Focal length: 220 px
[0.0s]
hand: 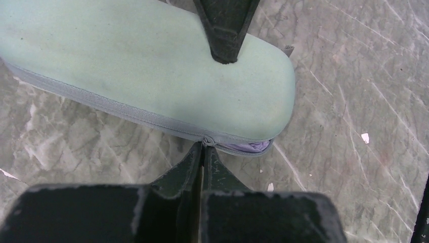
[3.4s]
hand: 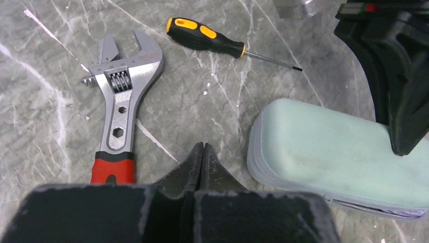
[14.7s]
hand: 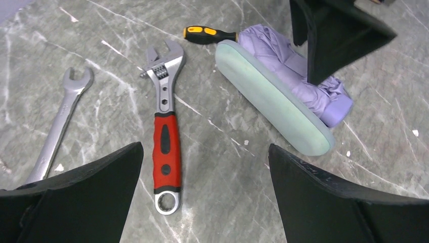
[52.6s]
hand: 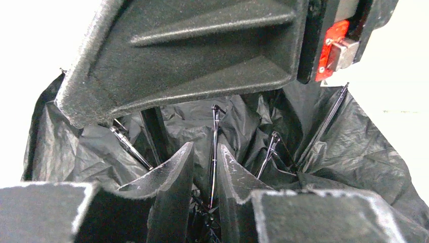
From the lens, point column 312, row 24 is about 2.4 in away.
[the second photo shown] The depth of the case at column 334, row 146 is 6.7 in.
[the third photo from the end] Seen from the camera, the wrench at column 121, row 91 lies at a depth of 7.7 in.
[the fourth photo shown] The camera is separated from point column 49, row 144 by 12.2 in.
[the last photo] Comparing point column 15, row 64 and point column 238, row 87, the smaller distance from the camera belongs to point column 238, row 87.
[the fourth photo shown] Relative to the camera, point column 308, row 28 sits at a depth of 2.5 in.
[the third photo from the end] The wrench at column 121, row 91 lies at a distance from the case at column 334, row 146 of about 7.3 in.
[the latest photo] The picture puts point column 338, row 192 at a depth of 1.3 in.
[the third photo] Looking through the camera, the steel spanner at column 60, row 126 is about 12.2 in away.
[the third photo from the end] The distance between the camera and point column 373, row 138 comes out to 7.2 in.
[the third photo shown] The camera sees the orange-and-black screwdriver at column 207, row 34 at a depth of 13.3 in.
